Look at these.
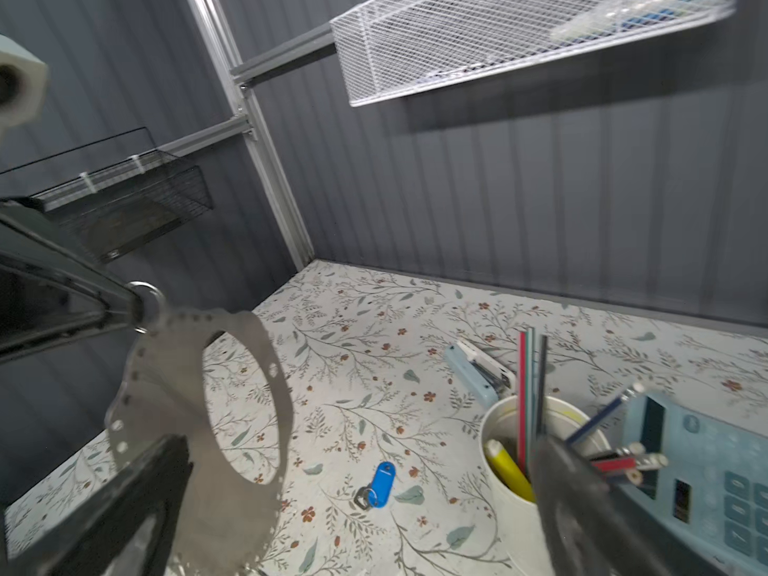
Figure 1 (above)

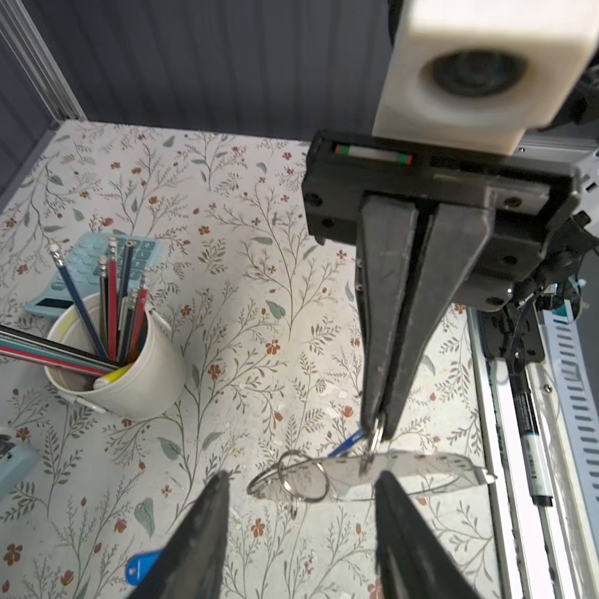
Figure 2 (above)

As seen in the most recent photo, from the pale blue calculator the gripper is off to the right.
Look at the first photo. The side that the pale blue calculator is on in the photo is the right.
